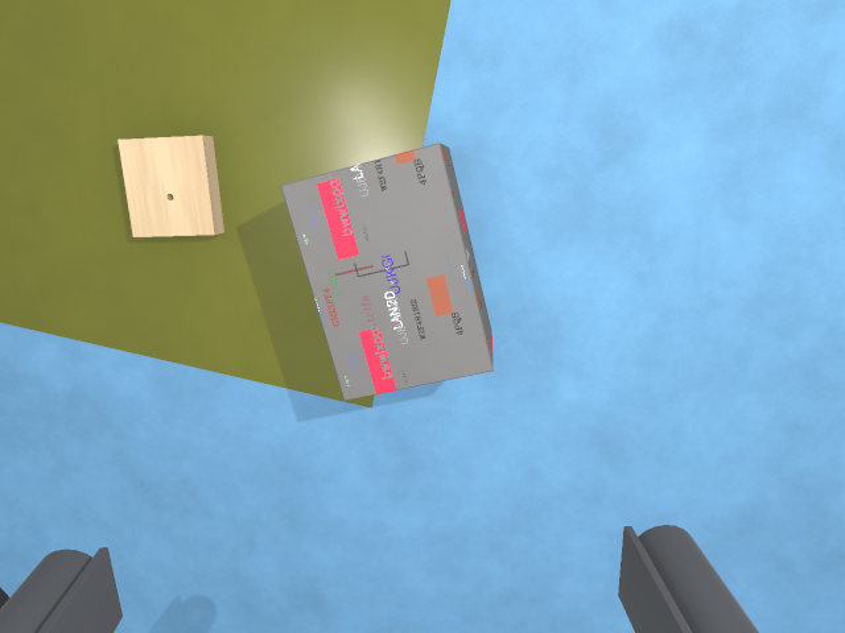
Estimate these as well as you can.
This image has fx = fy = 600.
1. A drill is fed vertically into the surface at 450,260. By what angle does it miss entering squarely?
about 0°
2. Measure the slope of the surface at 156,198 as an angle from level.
about 0°
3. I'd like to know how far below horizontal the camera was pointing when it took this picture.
about 75°
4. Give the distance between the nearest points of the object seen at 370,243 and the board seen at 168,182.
about 8.0 cm
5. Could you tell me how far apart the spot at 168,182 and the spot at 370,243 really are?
about 18.4 cm
